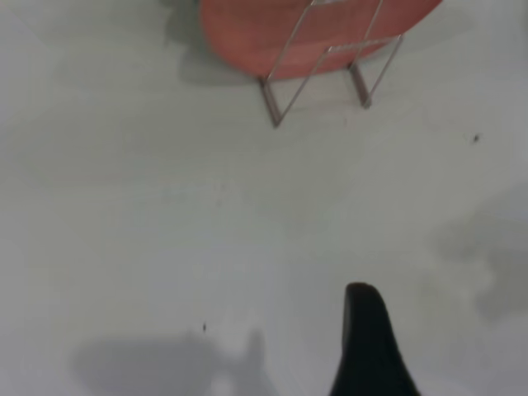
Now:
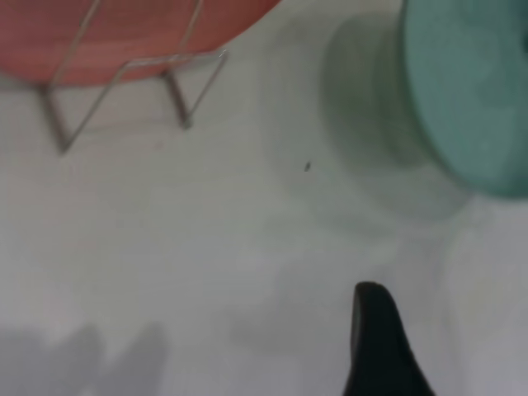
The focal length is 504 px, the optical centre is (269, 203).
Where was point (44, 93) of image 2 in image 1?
[262, 85]
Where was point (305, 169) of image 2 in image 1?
[473, 140]
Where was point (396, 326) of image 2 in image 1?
on the gripper
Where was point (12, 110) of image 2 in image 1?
[242, 98]
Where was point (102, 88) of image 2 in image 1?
[303, 78]
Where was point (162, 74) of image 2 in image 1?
[347, 66]
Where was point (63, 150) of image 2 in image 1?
[275, 126]
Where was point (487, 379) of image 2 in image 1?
out of view
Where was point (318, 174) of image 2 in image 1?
[487, 145]
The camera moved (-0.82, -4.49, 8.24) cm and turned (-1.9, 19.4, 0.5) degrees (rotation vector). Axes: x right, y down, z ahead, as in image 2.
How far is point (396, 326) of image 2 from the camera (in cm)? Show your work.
Same point in image 1: it moves with the camera, so can't triangulate
Estimated depth ~ 10.5 cm
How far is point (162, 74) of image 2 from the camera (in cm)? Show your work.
Same point in image 1: (347, 66)
Lens distortion: small
Corrected for the turn = (347, 66) rotated by (1.9, -19.4, -0.5) degrees = (173, 47)
Disparity in y = 47 - 74 = -27 px
Pixels from centre = 47 - 203 = -156 px
Depth = (focal length * move down - pixels from centre * move ahead) / disparity = (504 * (-4.49) - (-156) * 8.24) / (-27) = (-2262.96 - (-1285.44)) / (-27) = -977.52 / (-27) = 36.2 cm
